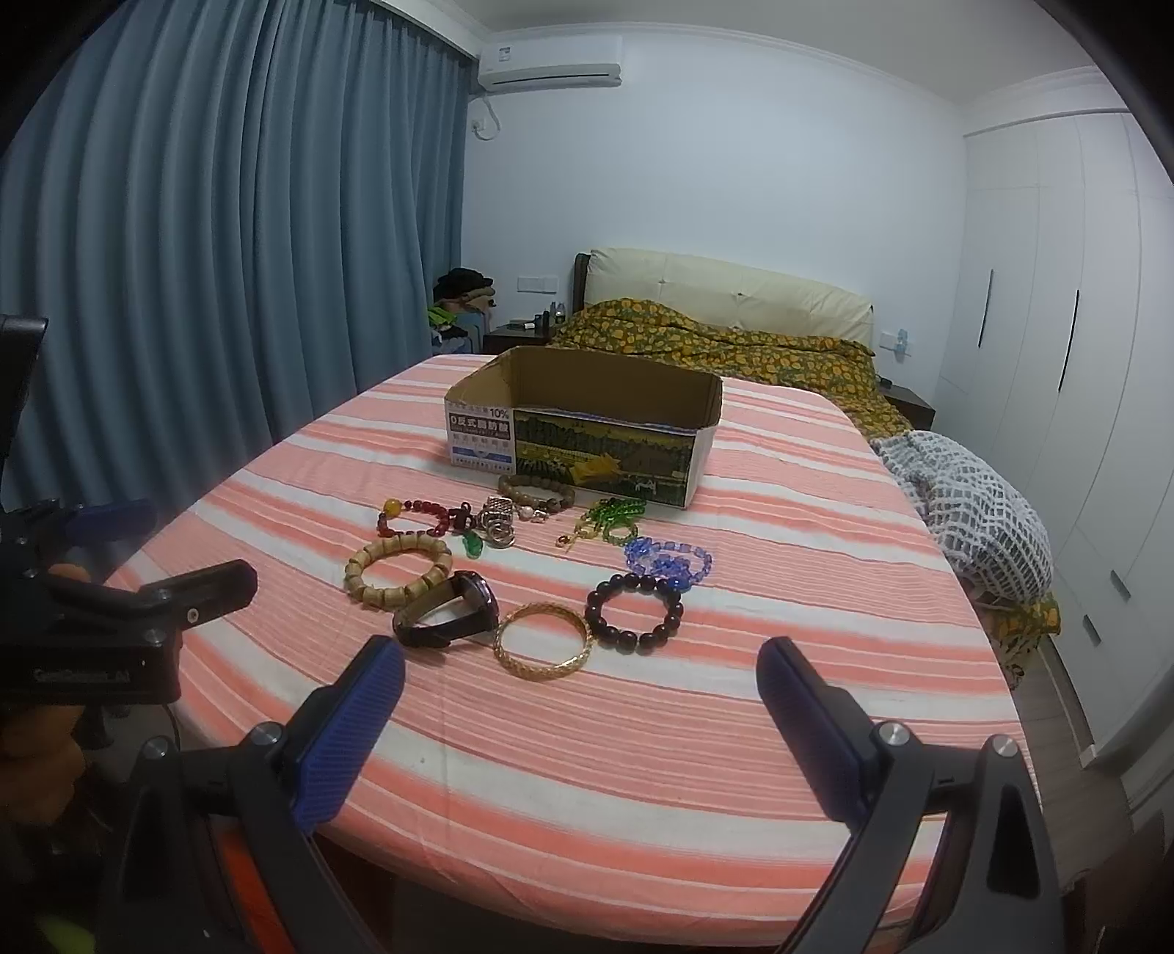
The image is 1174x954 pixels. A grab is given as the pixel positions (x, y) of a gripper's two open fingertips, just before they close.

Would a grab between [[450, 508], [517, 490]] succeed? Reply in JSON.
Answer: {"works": false, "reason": "misses"}

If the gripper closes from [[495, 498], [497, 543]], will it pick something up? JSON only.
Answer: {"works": false, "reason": "slips"}

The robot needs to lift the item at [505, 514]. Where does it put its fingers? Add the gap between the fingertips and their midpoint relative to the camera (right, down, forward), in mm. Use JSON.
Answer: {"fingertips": [[467, 520], [523, 519]], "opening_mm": 53, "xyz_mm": [-77, 12, 415]}

